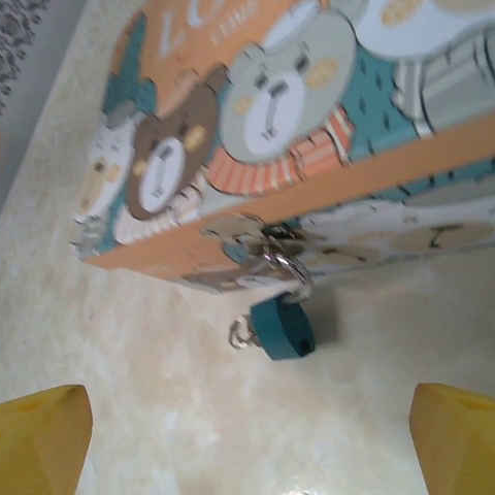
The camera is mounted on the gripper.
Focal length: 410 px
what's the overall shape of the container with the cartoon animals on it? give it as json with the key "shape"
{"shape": "rectangular box"}
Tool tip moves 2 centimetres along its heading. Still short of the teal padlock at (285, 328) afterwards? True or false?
True
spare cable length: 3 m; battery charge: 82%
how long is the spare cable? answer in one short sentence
the spare cable is 3 m long.
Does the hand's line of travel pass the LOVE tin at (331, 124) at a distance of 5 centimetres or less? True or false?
False
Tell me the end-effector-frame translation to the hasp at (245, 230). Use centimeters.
To bring the fingertips to the hasp at (245, 230), the gripper must move 0.1 centimetres left, 2.7 centimetres up and 4.0 centimetres forward.
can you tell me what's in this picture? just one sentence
a box decorated with cartoon bears sits on a pale marbled surface with a small teal padlock hanging from its latch, and two yellow gripper fingers show at the bottom corners.
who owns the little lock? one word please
unknown
